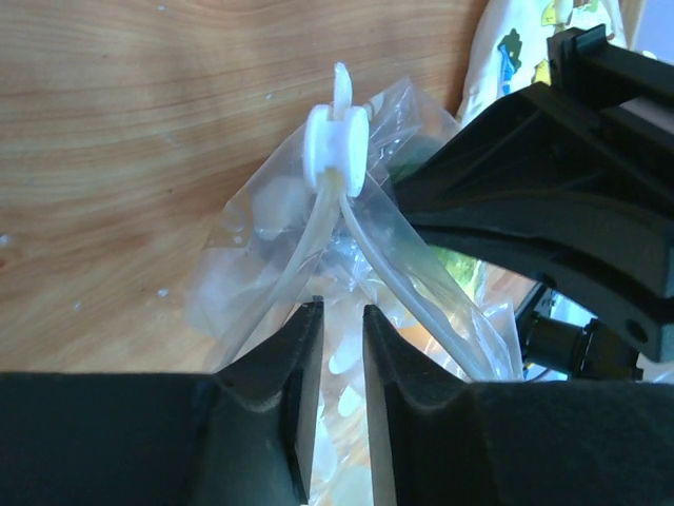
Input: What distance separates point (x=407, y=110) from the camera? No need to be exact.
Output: 23 centimetres
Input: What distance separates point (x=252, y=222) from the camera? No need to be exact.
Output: 17 centimetres
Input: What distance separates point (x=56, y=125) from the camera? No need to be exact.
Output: 12 centimetres
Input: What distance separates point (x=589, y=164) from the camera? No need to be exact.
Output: 13 centimetres
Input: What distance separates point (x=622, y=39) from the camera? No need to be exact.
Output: 39 centimetres
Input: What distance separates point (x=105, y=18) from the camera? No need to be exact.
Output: 12 centimetres
